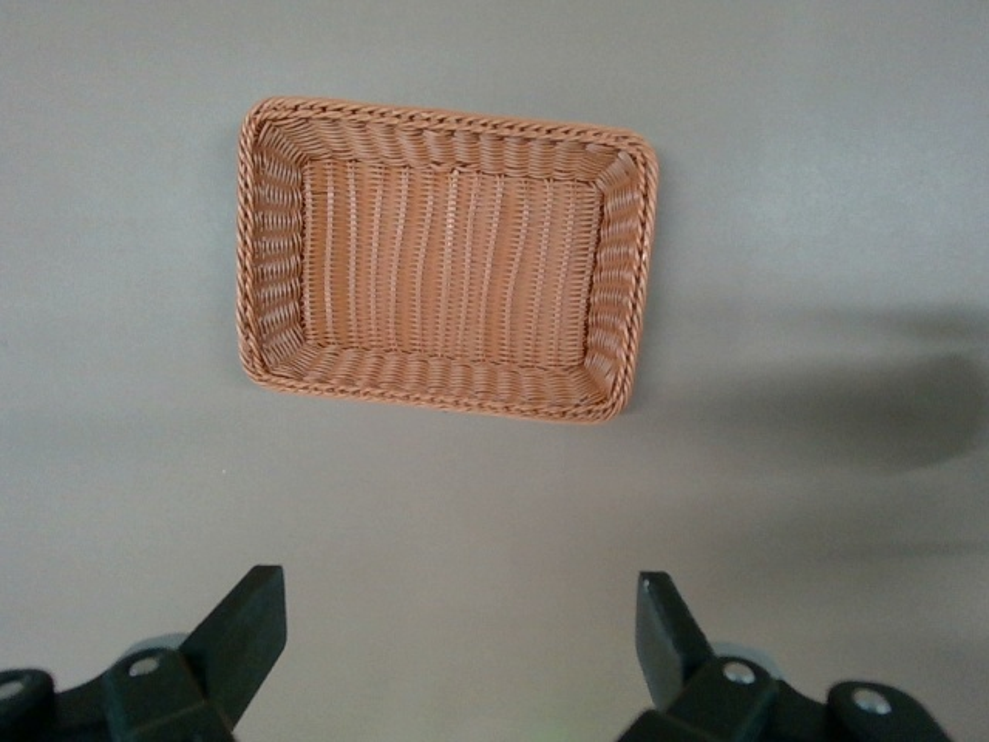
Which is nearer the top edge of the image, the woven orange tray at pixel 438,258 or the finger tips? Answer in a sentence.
The woven orange tray at pixel 438,258 is closer to the top edge than the finger tips.

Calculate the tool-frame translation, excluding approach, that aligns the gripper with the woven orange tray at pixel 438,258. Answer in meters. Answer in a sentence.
The gripper should go 0.047 meters to the left and 0.138 meters up.

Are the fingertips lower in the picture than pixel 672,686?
No.

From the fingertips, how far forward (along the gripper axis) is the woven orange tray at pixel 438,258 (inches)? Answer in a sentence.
The along-axis distance from the fingertips to the woven orange tray at pixel 438,258 works out to 16.0 inches.

